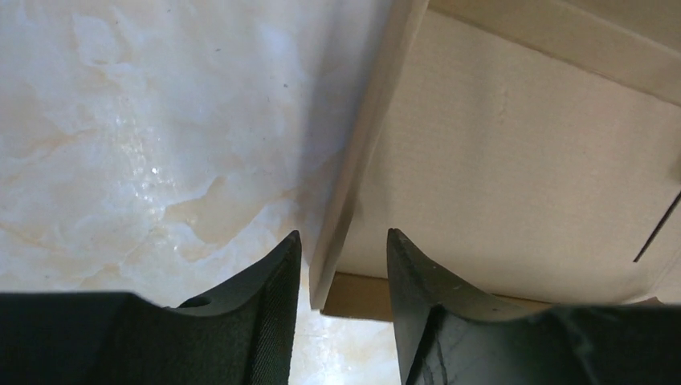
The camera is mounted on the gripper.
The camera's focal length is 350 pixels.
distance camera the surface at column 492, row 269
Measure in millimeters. 201
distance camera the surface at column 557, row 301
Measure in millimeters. 222
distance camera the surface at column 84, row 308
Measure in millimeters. 33
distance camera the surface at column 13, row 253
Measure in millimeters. 145
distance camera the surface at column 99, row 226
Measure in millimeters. 149
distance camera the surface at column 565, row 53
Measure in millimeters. 163
